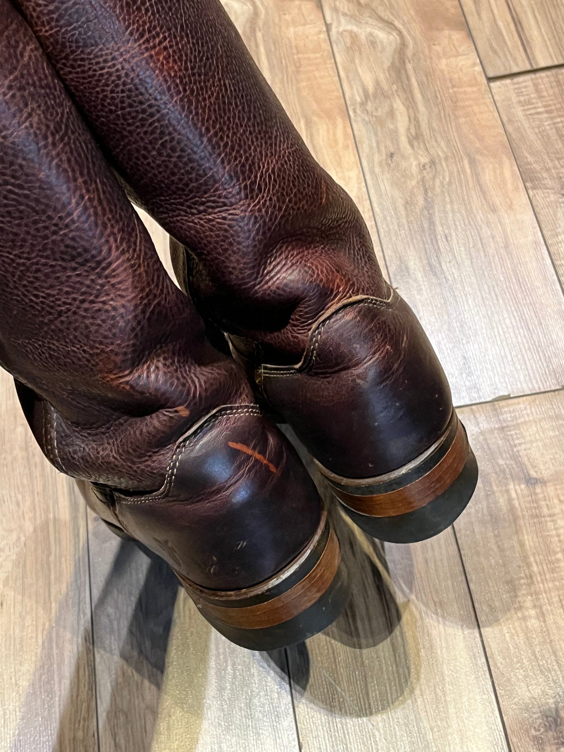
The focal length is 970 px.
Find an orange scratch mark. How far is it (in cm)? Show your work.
Pixel: (253, 455)
Endpoints: (228, 441), (277, 470)
Size in pixels = √((277 - 228)² + (470 - 441)²) = 57 px
Actual size ≈ 2.7 cm
Depth = focal length · actual size / size in pixels = 970 · 2.7 / 57 = 45.9 cm
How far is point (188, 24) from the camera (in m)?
0.42
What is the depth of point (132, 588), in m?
0.60
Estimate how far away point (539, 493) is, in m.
0.60
